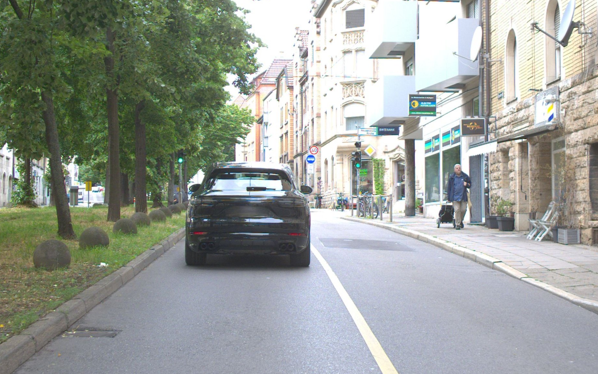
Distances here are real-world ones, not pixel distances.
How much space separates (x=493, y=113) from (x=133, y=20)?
18327mm

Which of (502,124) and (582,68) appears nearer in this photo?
(582,68)

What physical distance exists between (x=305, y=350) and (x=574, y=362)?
90.5 inches

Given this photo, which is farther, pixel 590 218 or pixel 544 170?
pixel 544 170

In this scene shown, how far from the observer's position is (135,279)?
1471 cm

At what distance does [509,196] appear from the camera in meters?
29.8

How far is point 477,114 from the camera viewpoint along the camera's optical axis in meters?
34.4

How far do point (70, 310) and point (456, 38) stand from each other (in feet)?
76.1

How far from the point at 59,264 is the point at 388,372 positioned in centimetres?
691

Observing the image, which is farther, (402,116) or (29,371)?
(402,116)

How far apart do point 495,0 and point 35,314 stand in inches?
917

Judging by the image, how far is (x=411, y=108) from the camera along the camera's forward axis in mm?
42970

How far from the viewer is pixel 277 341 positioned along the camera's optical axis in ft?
32.8

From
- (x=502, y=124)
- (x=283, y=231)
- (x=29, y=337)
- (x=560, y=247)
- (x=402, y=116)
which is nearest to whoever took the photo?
(x=29, y=337)

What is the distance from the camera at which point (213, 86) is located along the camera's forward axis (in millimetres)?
32835

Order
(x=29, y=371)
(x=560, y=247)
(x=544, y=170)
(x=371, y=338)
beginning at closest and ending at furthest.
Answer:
(x=29, y=371) → (x=371, y=338) → (x=560, y=247) → (x=544, y=170)

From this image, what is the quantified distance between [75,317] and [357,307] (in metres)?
3.45

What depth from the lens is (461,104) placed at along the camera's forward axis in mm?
36928

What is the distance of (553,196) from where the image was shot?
25.8 m

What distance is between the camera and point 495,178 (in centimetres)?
3107

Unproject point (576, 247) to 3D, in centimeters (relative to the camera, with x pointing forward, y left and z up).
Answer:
(2194, -549, -119)

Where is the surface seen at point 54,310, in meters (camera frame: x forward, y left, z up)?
(10.66, 2.36, -1.18)

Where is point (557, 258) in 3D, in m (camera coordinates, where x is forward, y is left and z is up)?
(19.57, -4.56, -1.25)
